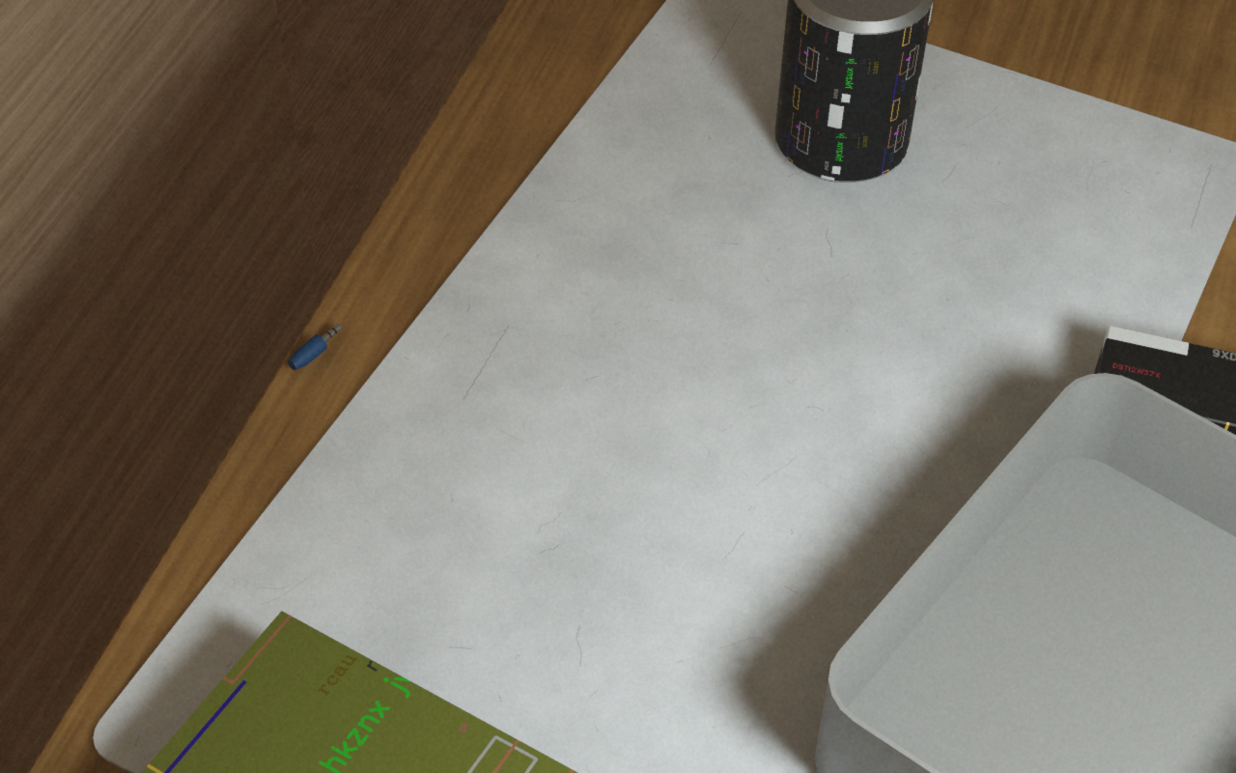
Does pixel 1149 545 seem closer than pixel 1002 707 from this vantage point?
No

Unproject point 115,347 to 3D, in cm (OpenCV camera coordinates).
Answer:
(-37.2, -2.9, 145.0)

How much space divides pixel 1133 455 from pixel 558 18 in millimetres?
441

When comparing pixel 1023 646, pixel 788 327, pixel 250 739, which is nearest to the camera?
pixel 250 739

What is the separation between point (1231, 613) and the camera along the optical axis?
880 mm

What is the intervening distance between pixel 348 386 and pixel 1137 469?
38.2 centimetres

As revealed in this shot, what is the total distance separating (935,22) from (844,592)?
418 millimetres

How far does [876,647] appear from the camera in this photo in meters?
0.83

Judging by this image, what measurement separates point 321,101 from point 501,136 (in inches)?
49.34

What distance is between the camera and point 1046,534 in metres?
0.91

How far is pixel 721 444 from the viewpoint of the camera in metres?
0.94

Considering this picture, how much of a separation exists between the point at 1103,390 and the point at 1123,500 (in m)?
0.06

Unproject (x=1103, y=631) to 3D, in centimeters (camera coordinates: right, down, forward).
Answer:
(21.6, 10.9, 87.2)

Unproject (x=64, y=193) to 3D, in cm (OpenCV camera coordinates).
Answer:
(-37.3, -13.0, 131.9)

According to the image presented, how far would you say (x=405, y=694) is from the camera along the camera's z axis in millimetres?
815

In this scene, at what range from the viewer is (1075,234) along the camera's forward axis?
3.413ft

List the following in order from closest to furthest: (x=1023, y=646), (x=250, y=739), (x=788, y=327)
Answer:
1. (x=250, y=739)
2. (x=1023, y=646)
3. (x=788, y=327)

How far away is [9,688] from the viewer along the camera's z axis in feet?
4.70

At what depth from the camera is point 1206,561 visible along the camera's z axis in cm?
89.8

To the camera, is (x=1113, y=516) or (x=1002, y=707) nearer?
(x=1002, y=707)

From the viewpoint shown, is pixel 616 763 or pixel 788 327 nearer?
pixel 616 763

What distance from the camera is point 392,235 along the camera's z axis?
3.398 ft

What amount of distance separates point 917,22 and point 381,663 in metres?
0.42
